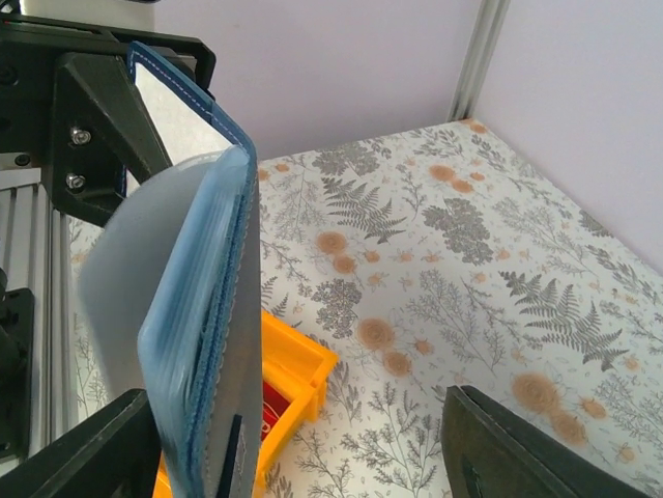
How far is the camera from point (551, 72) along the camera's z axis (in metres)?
0.677

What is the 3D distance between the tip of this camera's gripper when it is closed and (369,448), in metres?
0.359

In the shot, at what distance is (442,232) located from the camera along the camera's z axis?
0.623m

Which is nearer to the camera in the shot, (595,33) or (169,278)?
(169,278)

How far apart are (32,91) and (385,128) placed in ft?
2.372

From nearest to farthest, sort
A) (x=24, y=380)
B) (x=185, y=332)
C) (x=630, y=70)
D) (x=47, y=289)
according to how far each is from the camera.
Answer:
(x=185, y=332)
(x=24, y=380)
(x=47, y=289)
(x=630, y=70)

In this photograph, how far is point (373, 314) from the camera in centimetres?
52.2

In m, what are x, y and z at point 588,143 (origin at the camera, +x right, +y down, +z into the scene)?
(0.360, -0.148, 0.651)

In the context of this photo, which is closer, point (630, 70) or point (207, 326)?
point (207, 326)

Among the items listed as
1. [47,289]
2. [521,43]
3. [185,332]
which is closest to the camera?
[185,332]

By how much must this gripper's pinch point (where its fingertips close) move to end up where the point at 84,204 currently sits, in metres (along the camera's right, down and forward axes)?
(-0.092, -0.052, 0.073)

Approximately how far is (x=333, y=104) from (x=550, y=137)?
342 mm

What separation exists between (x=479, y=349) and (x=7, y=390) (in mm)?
489

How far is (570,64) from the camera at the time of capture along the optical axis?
0.647 metres

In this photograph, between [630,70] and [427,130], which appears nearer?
[630,70]

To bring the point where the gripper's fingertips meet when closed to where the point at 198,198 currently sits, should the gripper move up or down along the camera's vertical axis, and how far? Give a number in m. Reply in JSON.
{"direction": "up", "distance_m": 0.046}

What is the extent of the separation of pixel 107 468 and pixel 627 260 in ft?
2.254

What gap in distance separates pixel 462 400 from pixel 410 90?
768 millimetres

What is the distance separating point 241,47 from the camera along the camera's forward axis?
61.4cm

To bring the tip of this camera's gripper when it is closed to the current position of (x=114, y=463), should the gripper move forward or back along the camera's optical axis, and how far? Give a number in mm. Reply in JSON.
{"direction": "back", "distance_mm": 22}

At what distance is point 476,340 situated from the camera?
0.508m

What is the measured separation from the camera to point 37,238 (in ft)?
1.842

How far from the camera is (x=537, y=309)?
21.48 inches

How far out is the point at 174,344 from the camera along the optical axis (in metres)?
0.072

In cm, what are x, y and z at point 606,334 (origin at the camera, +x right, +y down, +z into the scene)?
(31.2, 9.8, 52.9)

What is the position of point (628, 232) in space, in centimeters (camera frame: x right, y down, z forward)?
(40.1, -2.2, 63.3)

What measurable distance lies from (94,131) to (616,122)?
2.141 ft
